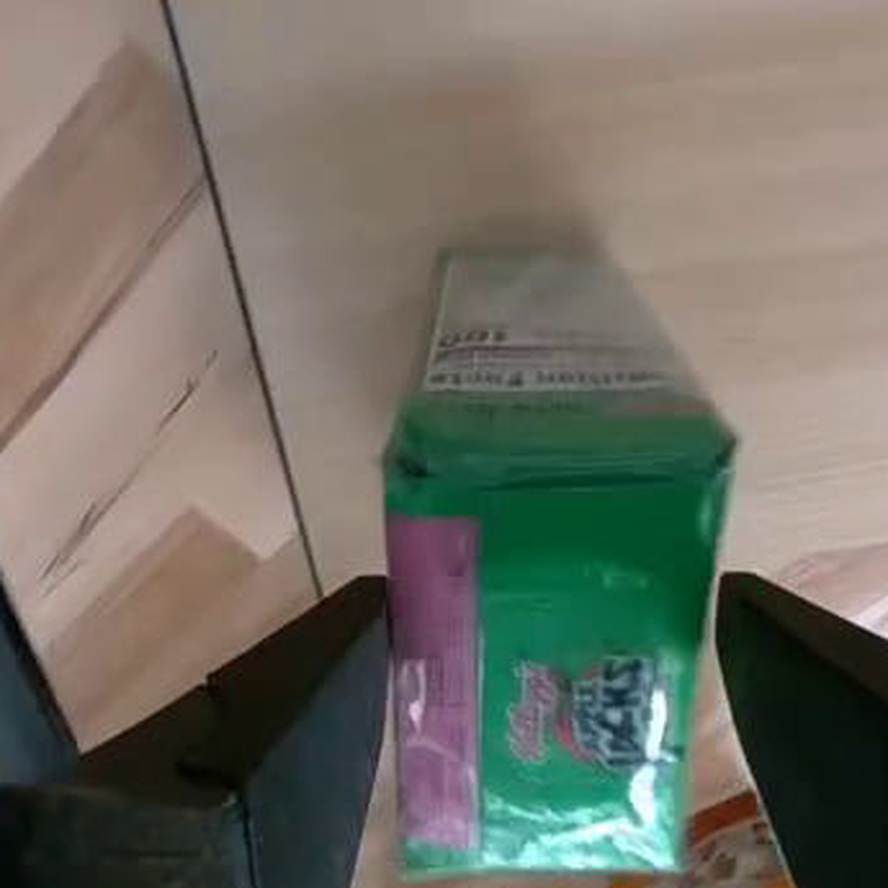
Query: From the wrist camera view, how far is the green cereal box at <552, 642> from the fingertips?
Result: 0.3 in
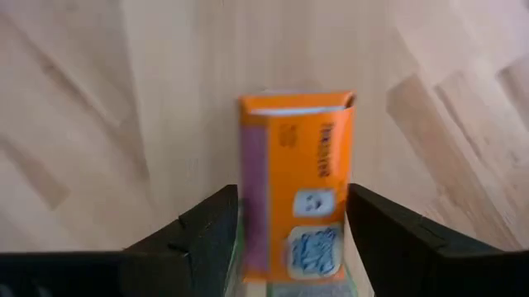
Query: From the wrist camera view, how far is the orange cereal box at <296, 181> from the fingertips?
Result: 0.7 in
